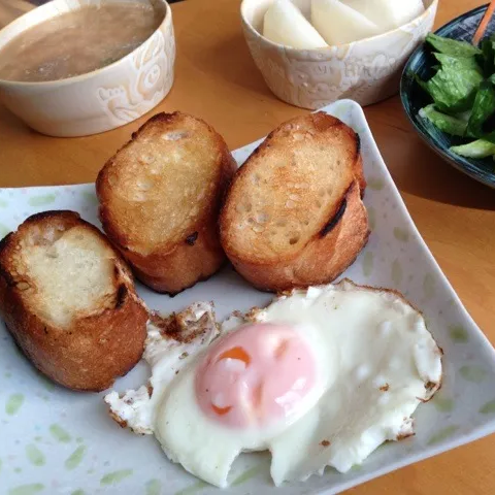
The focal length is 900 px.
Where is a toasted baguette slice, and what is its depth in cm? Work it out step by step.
Location: (68, 300)
Edge pixels: (25, 222), (113, 378)
Apparent size = √((113 - 25)² + (378 - 222)²) = 179 px
Actual size ≈ 6.7 cm
Distance from the camera = focal length · actual size / apparent size = 900 · 6.7 / 179 = 33.7 cm
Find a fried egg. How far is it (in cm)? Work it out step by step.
Location: (284, 382)
Edge pixels: (110, 409), (438, 357)
Apparent size = √((438 - 110)² + (409 - 357)²) = 332 px
Actual size ≈ 11.6 cm
Distance from the camera = focal length · actual size / apparent size = 900 · 11.6 / 332 = 31.4 cm
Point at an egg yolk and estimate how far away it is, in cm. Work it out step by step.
Location: (255, 375)
Edge pixels: (197, 401), (311, 352)
Apparent size = √((311 - 197)² + (401 - 352)²) = 124 px
Actual size ≈ 4.4 cm
Distance from the camera = focal length · actual size / apparent size = 900 · 4.4 / 124 = 31.9 cm
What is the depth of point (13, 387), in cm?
32.9
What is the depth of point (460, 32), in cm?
45.2
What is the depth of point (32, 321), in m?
0.32
